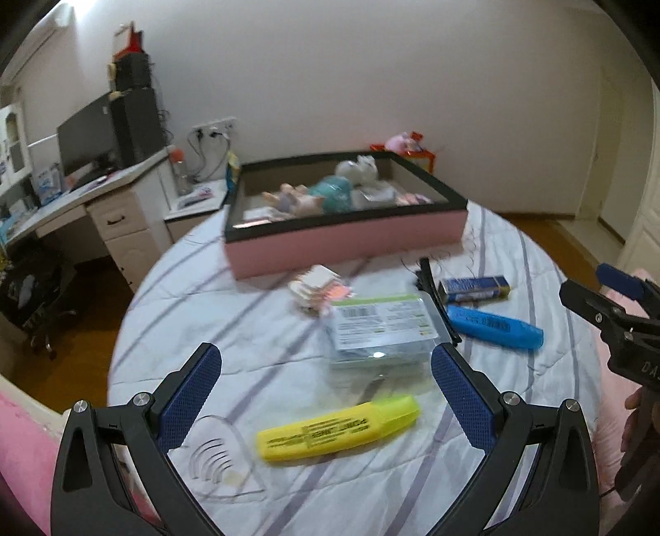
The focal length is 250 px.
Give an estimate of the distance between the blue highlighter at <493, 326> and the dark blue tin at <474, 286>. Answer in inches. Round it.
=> about 2 in
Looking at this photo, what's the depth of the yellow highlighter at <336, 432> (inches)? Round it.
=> about 5 in
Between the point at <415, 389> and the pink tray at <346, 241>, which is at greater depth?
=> the pink tray at <346, 241>
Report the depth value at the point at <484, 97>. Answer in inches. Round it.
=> about 44 in
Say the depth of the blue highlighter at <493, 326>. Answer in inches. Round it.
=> about 7 in
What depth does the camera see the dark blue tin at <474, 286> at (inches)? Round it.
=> about 8 in
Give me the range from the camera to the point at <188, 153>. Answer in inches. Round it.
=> about 46 in
